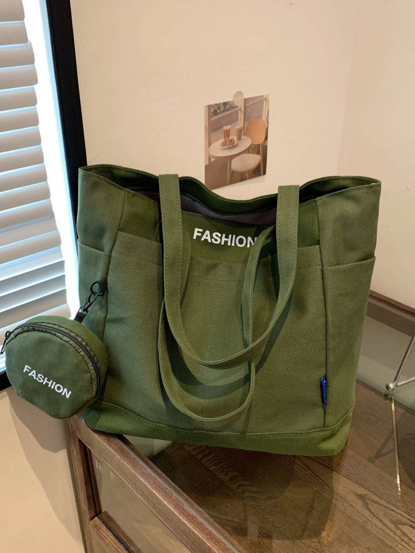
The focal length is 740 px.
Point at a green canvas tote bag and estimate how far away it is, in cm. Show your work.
Pixel: (227, 308)
Opposite edges: (79, 240), (356, 366)
Size in pixels = √((356 - 79)² + (366 - 240)²) = 304 px
Physical size ≈ 38.0 cm
Depth = focal length · physical size / size in pixels = 740 · 38.0 / 304 = 92.5 cm
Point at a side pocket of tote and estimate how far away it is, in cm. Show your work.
Pixel: (344, 332)
Opposite edges: (334, 423), (350, 264)
Size in pixels = √((350 - 334)² + (423 - 264)²) = 160 px
Physical size ≈ 20.2 cm
Depth = focal length · physical size / size in pixels = 740 · 20.2 / 160 = 93.4 cm
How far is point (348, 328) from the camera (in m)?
0.939
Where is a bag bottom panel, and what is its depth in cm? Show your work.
Pixel: (223, 440)
Opposite edges: (86, 420), (345, 442)
Size in pixels = √((345 - 86)² + (442 - 420)²) = 260 px
Physical size ≈ 33.0 cm
Depth = focal length · physical size / size in pixels = 740 · 33.0 / 260 = 93.9 cm
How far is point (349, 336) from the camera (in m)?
0.943
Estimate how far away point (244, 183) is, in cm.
118.9
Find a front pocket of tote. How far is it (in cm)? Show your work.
Pixel: (137, 330)
Opposite edges: (129, 234), (144, 417)
Size in pixels = √((144 - 129)² + (417 - 234)²) = 184 px
Physical size ≈ 22.8 cm
Depth = focal length · physical size / size in pixels = 740 · 22.8 / 184 = 91.7 cm
